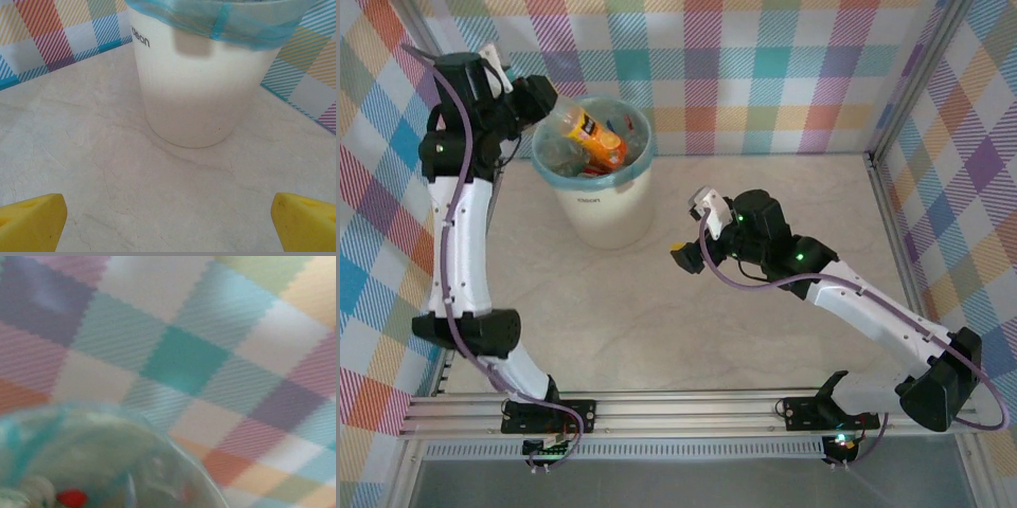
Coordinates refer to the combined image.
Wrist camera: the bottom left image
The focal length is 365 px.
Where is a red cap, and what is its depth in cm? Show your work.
Pixel: (72, 499)
Opposite edges: (61, 492), (85, 504)
Size in pixels = sqrt((85 - 61)**2 + (504 - 492)**2) = 27 px
True size ~ 2.6 cm
Distance from the camera = focal length * true size / size in pixels = 365 * 2.6 / 27 = 35.1 cm
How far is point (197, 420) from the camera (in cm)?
54.4
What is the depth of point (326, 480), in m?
0.711
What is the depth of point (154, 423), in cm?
54.2
